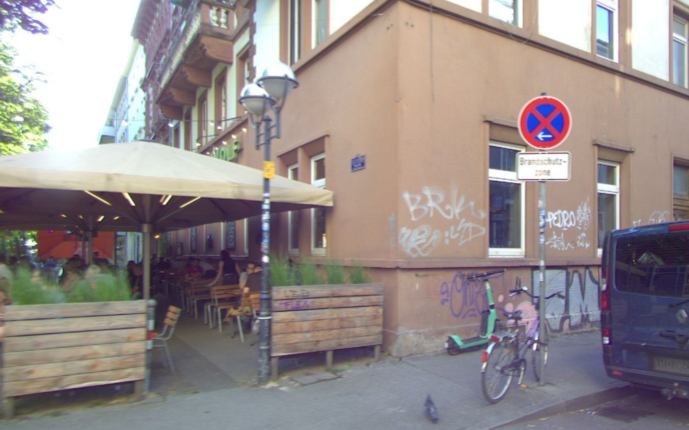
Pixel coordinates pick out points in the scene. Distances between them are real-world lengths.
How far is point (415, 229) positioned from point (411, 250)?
30cm

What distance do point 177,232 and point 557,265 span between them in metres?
17.3

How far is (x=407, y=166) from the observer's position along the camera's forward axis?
7042 millimetres

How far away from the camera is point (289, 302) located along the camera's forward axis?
19.8 feet

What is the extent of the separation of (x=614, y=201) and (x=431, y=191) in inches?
203

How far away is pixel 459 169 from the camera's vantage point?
7.55m

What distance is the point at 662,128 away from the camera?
10.6 m

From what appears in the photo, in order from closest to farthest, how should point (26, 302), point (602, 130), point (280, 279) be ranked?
point (26, 302), point (280, 279), point (602, 130)

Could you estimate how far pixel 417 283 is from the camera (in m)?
7.01

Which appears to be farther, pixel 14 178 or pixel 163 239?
pixel 163 239

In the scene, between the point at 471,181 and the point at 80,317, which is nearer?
the point at 80,317

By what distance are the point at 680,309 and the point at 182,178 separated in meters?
6.35

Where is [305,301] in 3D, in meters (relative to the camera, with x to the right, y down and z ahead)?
(-0.49, 1.06, 6.16)

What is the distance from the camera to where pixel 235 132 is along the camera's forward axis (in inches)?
573

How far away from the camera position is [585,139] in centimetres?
918

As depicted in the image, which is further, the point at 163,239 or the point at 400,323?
the point at 163,239

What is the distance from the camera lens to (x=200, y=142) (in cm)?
1825

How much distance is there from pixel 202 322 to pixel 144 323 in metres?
5.04

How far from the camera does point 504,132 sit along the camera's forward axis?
8134 millimetres

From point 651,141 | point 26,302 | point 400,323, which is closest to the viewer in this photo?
point 26,302

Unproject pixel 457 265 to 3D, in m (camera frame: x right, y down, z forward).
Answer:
(1.75, 0.76, 7.40)

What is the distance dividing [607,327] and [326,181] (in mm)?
5148

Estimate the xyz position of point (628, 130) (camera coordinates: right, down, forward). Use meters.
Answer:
(5.96, -1.72, 9.96)
